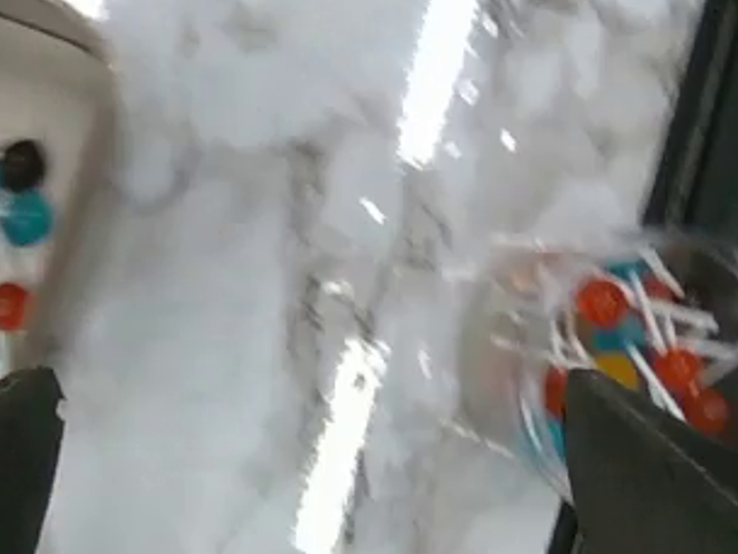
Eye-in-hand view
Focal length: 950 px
Could you estimate how far point 409,125 is from the camera?
=> 11.8 inches
What distance is there between point 151,460 and point 224,183?
=> 3.4 inches
How far is point 654,504 from me, looking through this camera?
=> 4.2 inches
So how far away from us is point 542,355 in this picture?
=> 12.2 inches
